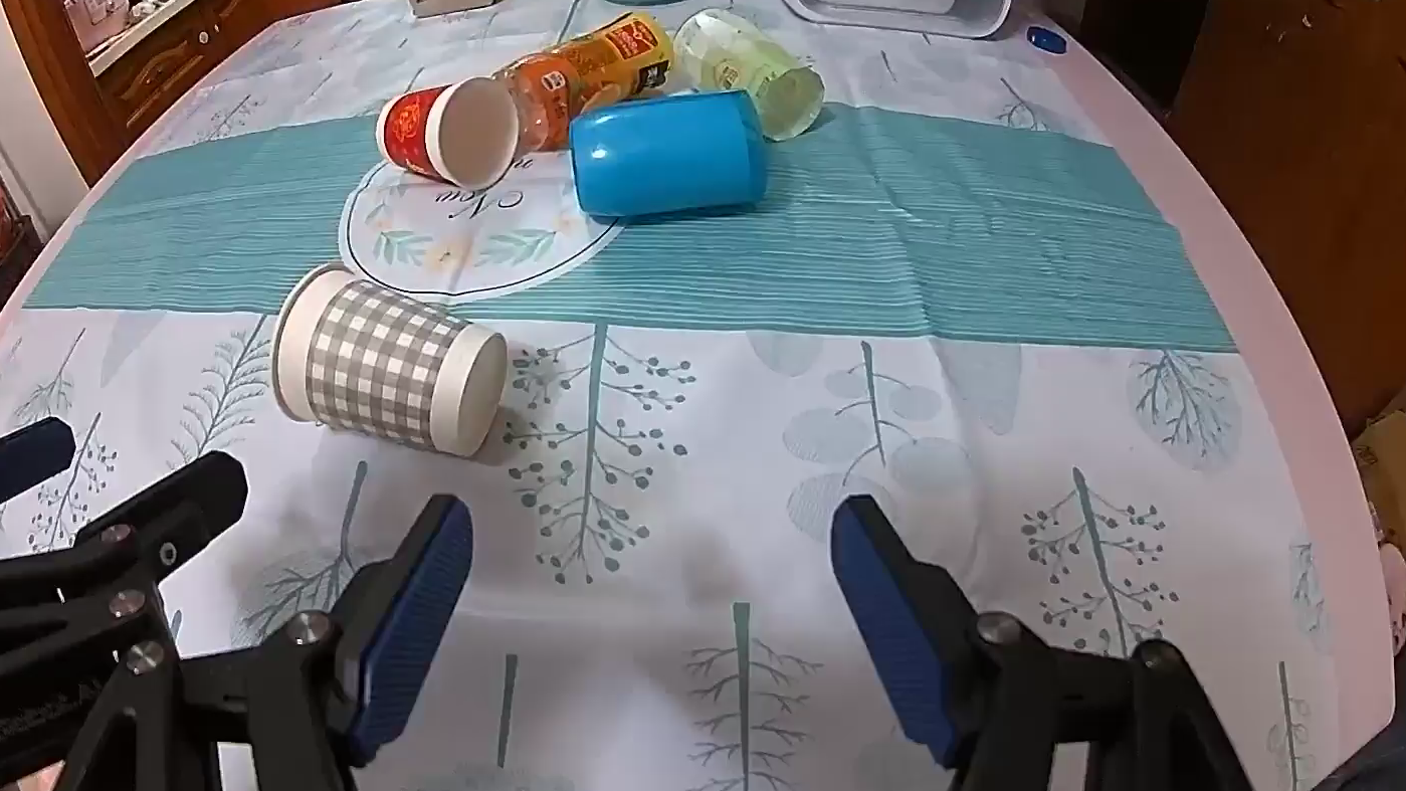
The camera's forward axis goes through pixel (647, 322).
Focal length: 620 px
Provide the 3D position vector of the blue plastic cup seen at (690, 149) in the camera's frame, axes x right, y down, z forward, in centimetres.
(2.0, -9.9, 30.7)
